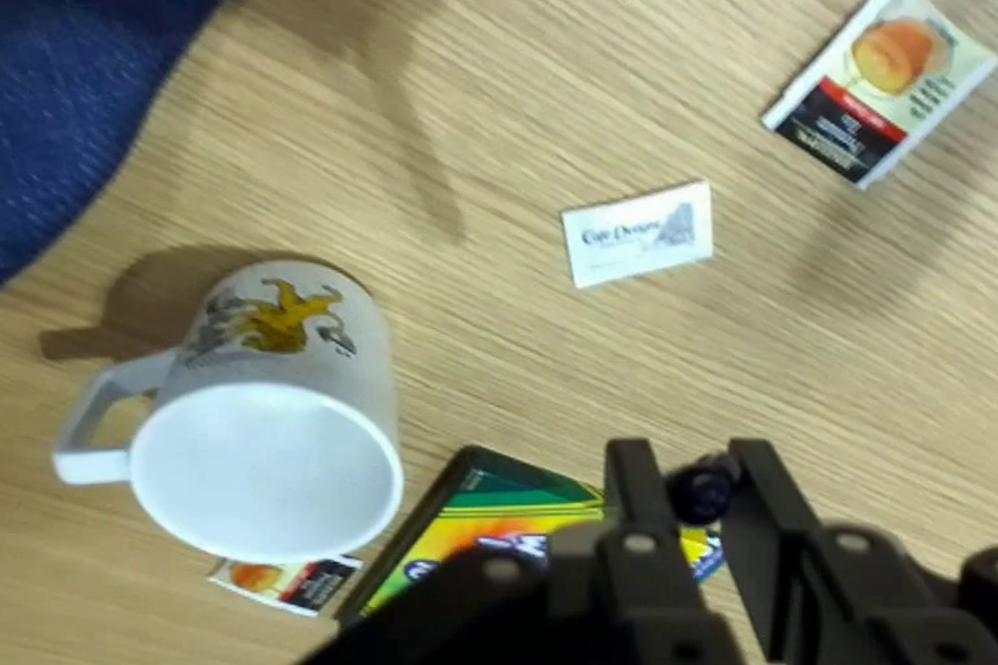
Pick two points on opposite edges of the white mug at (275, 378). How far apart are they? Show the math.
Physical size: about 11.8 cm
Edges: (192, 544), (331, 269)
Size in the image = sqrt((331 - 192)^2 + (544 - 269)^2) = 308 px
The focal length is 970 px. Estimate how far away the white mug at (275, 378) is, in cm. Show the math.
Distance = focal length * physical size / size in the image = 970 * 11.8 / 308 = 37.2 cm
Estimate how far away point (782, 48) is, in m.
0.346
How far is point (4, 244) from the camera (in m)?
0.318
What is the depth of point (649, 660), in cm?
9.6
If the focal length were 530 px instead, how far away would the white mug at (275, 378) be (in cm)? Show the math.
Distance = focal length * physical size / size in the image = 530 * 11.8 / 308 = 20.3 cm
